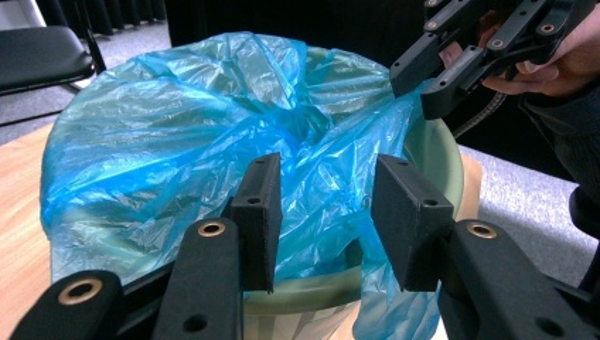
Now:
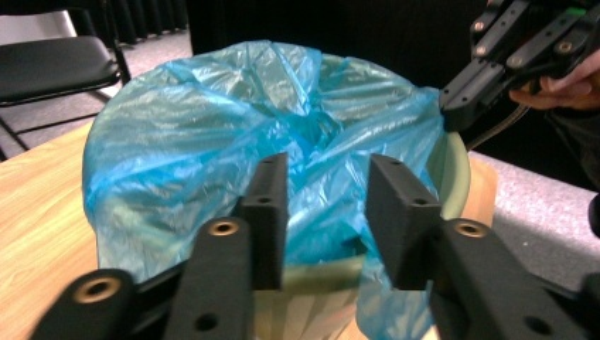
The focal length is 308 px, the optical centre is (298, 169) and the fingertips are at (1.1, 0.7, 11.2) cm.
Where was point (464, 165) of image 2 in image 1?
[457, 160]
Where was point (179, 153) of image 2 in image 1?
[151, 156]
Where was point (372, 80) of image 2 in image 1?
[360, 71]
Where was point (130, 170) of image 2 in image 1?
[95, 178]
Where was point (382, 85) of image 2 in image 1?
[371, 77]
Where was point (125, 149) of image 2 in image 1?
[89, 153]
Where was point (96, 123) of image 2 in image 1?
[58, 124]
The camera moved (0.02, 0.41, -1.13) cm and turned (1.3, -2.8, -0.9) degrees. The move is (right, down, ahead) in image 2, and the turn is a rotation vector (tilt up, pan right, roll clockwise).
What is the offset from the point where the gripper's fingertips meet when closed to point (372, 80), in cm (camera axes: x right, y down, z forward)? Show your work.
Same point in image 1: (360, 71)
Lens distortion: small
Without the rotation = (360, 71) rotated by (-1.3, 2.8, 0.9) degrees = (377, 79)
Disparity in x = 377 - 372 = 5 px, too small to triangulate
Depth by eye ≈ 24.5 cm
Right of the camera = (x - centre x) * depth / focal length = (372 - 298) * 24.5 / 308 = 5.9 cm
Down from the camera = (y - centre y) * depth / focal length = (80 - 169) * 24.5 / 308 = -7.1 cm
Offset = (right, down, depth) - fingertips = (5.9, -7.1, 24.5) - (1.1, 0.7, 11.2) = (4.8, -7.8, 13.3) cm
Between the fingers? no
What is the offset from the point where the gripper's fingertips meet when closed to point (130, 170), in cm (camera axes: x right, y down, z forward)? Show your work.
Same point in image 1: (95, 178)
Lens distortion: small, but the shift is too small to rely on once the turn is undone
Depth by eye ≈ 14.1 cm
Right of the camera = (x - centre x) * depth / focal length = (130 - 298) * 14.1 / 308 = -7.7 cm
Down from the camera = (y - centre y) * depth / focal length = (170 - 169) * 14.1 / 308 = 0.0 cm
Offset = (right, down, depth) - fingertips = (-7.7, 0.0, 14.1) - (1.1, 0.7, 11.2) = (-8.8, -0.7, 2.9) cm
Between the fingers? no
